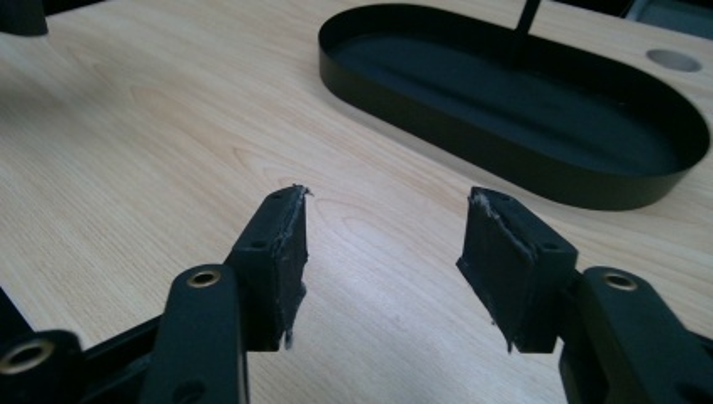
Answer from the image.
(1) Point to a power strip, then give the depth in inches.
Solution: I'd need a view that shows the power strip, and this one doesn't.
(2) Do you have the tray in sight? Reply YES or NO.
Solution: YES.
